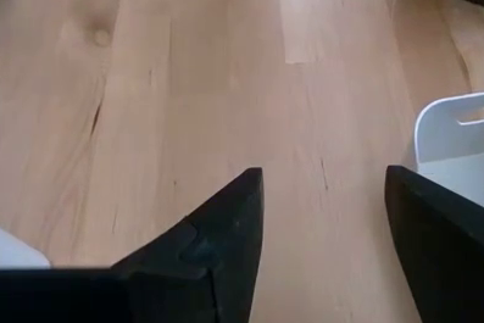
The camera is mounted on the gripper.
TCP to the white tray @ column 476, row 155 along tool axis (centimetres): 15.6
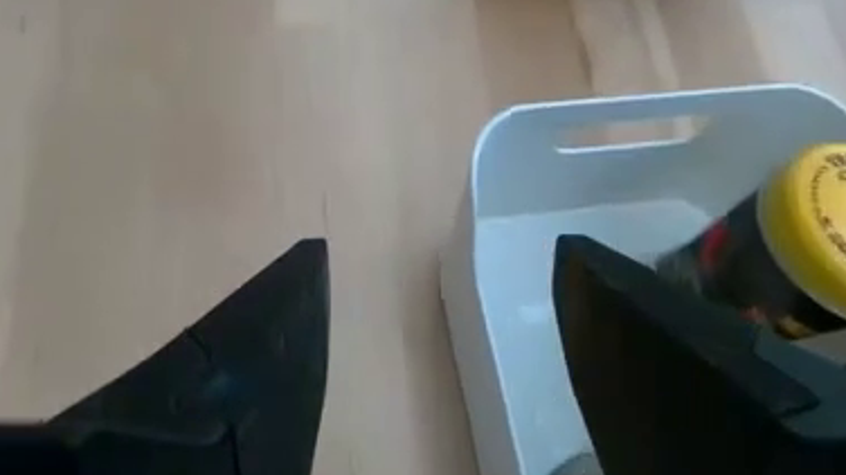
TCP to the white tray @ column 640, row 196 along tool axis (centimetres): 18.0
